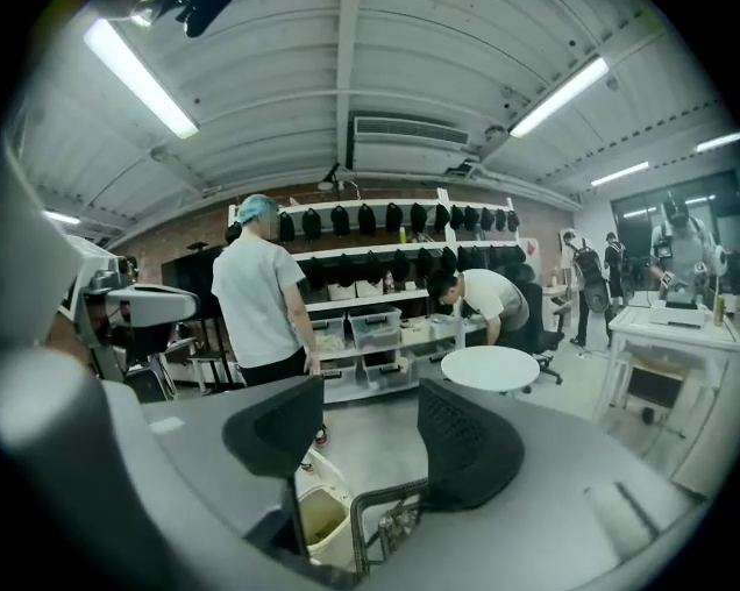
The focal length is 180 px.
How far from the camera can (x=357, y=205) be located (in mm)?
1383

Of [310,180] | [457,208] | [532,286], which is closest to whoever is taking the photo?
[532,286]

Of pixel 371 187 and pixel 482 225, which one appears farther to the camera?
pixel 371 187

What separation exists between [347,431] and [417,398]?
701 millimetres

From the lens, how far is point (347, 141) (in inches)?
61.95

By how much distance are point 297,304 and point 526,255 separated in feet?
8.128

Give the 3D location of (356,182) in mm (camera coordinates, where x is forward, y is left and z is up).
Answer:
(2028, 175, 1466)

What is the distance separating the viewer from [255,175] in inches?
75.83

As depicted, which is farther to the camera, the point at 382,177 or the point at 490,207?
the point at 382,177

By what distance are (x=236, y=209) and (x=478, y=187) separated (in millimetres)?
3208

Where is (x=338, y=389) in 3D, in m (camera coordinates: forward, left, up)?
(1.435, 0.283, -0.828)

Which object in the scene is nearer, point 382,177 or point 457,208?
point 457,208

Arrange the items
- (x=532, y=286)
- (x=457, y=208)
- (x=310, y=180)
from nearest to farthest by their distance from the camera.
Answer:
(x=532, y=286) → (x=457, y=208) → (x=310, y=180)

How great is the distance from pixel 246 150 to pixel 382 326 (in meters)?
2.497

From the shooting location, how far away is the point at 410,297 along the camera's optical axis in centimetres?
148.4

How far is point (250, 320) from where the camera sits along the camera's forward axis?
733mm

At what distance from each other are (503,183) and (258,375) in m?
3.539

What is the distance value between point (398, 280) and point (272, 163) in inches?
88.13

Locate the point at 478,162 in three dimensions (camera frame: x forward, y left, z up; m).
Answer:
(1.785, -1.462, 1.794)

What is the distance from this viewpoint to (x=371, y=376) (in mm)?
1386

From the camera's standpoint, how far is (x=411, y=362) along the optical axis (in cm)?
141.0

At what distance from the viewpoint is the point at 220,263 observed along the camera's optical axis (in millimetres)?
696

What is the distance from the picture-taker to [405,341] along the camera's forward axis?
140.2 centimetres
